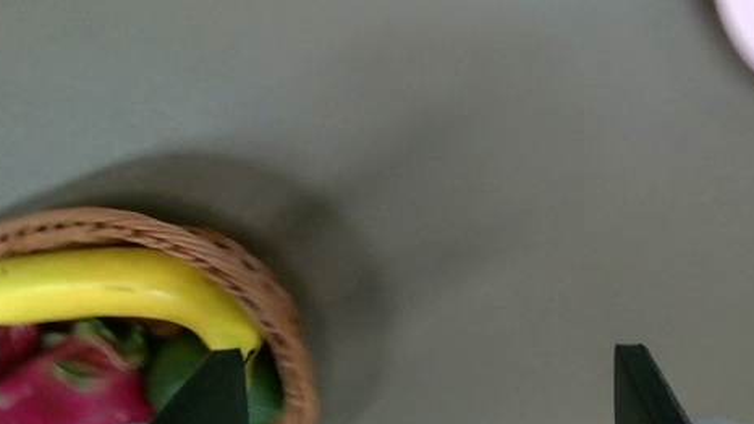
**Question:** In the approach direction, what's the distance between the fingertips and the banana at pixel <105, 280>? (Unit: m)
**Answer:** Around 0.207 metres forward.

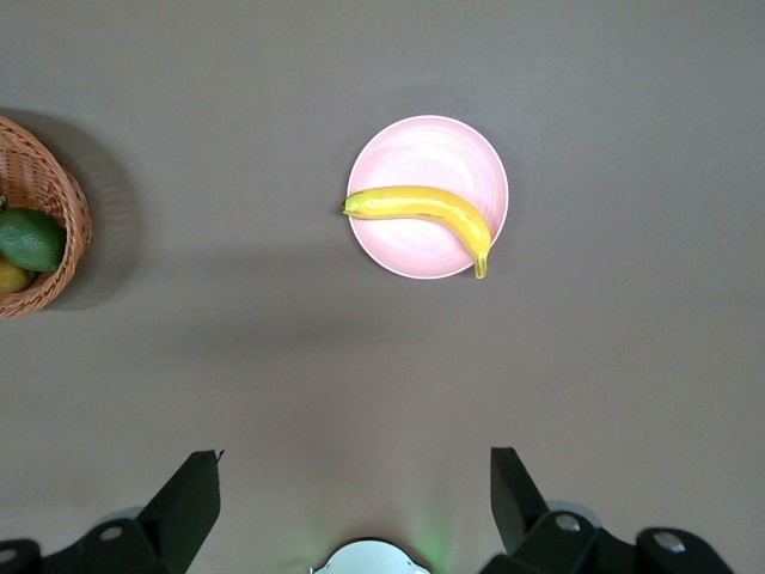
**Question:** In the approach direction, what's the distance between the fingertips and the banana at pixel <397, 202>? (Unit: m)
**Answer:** Around 0.400 metres forward.

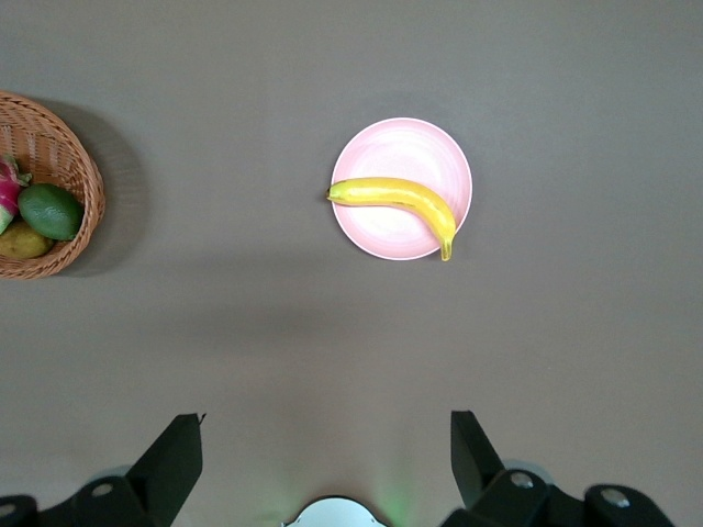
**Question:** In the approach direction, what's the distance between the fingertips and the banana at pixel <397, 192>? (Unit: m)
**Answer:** Around 0.430 metres forward.

